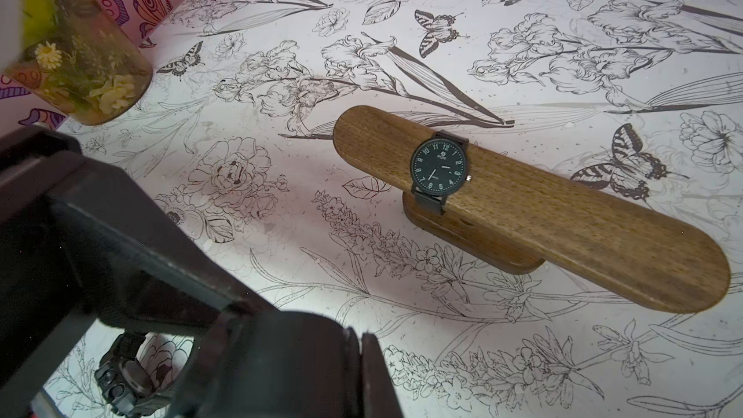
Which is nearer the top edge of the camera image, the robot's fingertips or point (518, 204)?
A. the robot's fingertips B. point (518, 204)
B
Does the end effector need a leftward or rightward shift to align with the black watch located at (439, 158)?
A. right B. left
A
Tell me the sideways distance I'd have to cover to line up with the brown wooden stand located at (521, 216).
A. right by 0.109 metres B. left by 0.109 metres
A
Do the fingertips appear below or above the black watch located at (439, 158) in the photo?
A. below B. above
A
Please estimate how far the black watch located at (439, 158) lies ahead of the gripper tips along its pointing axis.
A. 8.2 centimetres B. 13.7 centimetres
B
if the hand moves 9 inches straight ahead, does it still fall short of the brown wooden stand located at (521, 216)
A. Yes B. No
B
